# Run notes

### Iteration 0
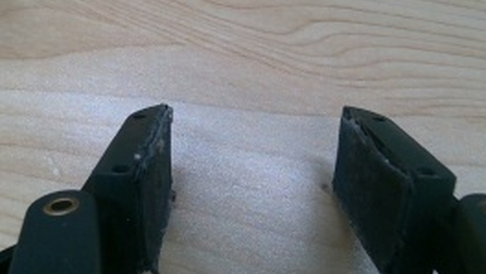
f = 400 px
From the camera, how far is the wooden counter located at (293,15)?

14.0cm.

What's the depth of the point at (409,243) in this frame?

It's about 7.1cm away.

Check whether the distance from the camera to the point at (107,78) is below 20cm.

yes


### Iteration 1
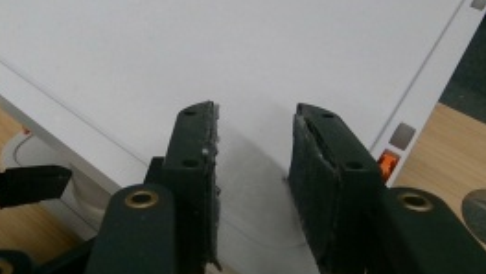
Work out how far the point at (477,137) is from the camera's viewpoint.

Its depth is about 34.1cm.

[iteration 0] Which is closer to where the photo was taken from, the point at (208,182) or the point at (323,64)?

Looks like the point at (208,182).

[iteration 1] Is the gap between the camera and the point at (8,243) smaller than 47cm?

yes

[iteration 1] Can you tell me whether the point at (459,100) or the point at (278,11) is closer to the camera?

The point at (278,11) is the nearer one.

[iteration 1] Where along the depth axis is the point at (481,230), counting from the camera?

About 29.4cm.

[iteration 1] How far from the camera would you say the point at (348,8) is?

The depth is 16.6cm.

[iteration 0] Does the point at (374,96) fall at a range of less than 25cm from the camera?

yes

